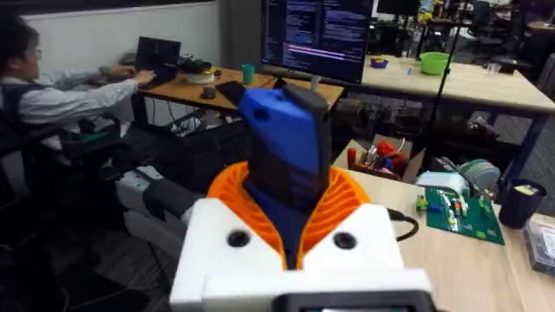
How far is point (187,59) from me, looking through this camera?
Around 1746 mm.
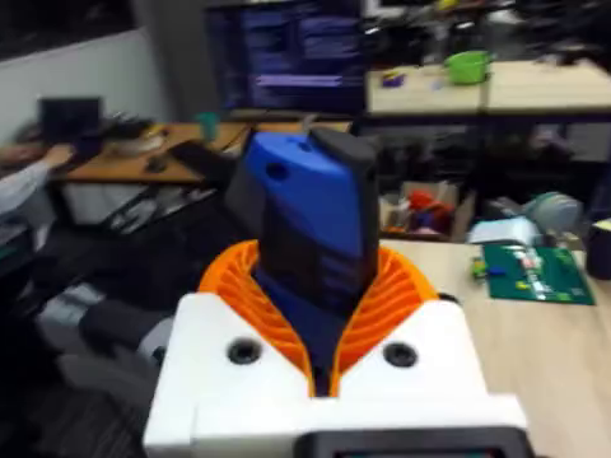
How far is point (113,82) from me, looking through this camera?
Around 2499 mm.
